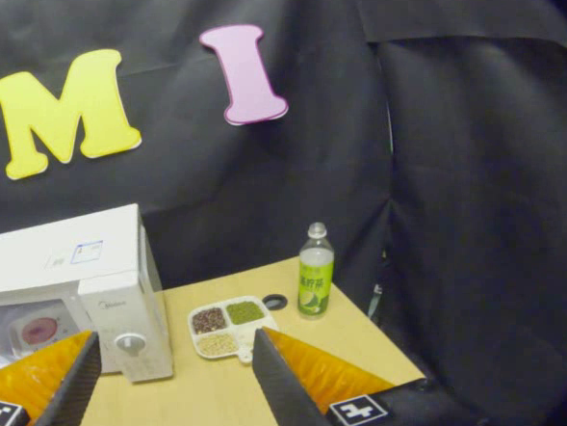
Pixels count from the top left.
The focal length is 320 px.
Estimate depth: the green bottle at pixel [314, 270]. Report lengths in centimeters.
Around 51.5 centimeters.

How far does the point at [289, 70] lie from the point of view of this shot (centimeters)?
Roughly 71.4 centimeters.

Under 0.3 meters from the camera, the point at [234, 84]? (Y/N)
N

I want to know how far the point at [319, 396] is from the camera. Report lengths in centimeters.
The camera is 8.9 centimeters from the point at [319, 396].

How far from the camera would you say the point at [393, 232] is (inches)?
Depth: 39.1 inches.

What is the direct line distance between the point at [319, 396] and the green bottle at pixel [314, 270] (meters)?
~0.429 meters

